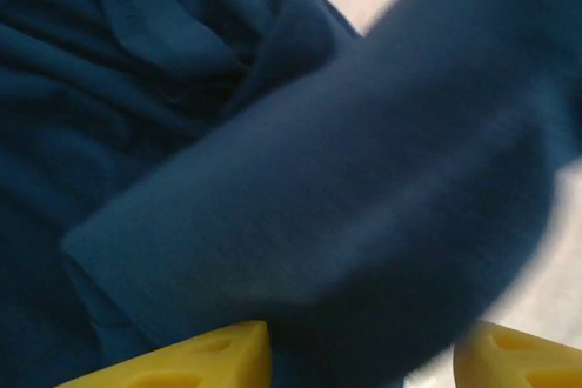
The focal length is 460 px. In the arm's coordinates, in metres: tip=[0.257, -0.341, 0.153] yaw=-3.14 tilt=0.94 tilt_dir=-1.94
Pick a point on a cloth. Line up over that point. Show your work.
Cloth: pixel (186, 234)
Spot straight below the gripper: (362, 345)
Offset right in the image ≈ -0.035 m
Offset up in the image ≈ 0.023 m
Image right, in the arm's axes = (cos(yaw), sin(yaw)) = (cos(-3.14), sin(-3.14)) = (-1.000, -0.002)
Image up, in the arm's axes = (-sin(yaw), cos(yaw)) = (0.002, -1.000)
Move = offset right × image right + offset up × image up = -0.035 × (-1.000, -0.002) + 0.023 × (0.002, -1.000) = (0.035, -0.023) m
Goal = tip + move = (0.257, -0.341) + (0.035, -0.023) = (0.292, -0.364) m
Length of the move = √(0.035² + (-0.023)²) = 0.042 m
Lined up before moving (within 0.02 m)? 0.042 ≥ 0.02, so no
